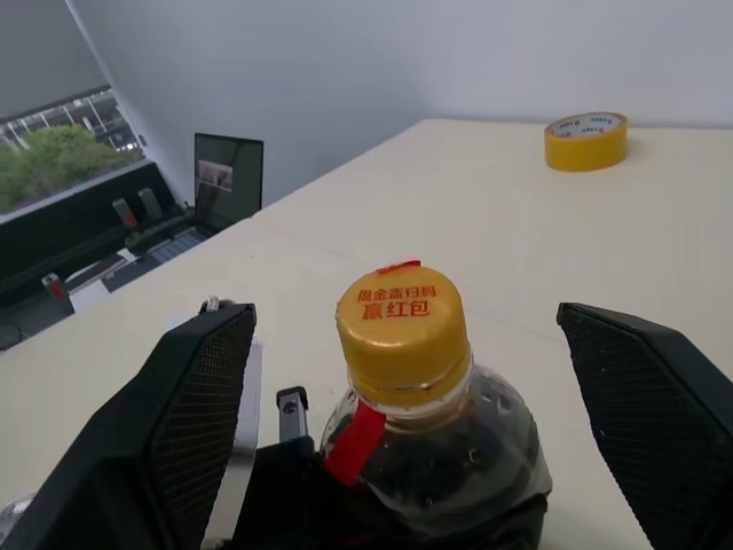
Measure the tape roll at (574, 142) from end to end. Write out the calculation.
True span: about 9.0 cm
Edges: (545, 142), (625, 142)
Apparent span = 625 - 545 = 80 px
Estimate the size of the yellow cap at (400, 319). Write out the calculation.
True span: about 3.1 cm
Edges: (387, 268), (422, 404)
Apparent span = sqrt((422 - 387)^2 + (404 - 268)^2) = 140 px
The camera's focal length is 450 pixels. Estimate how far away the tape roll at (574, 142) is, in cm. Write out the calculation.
Distance = focal length * true span / apparent span = 450 * 9.0 / 80 = 50.6 cm
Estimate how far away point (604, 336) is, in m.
0.09
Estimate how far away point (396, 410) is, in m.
0.10
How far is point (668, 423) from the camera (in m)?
0.07
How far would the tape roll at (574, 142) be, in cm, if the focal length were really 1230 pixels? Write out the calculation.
Distance = focal length * true span / apparent span = 1230 * 9.0 / 80 = 138.4 cm
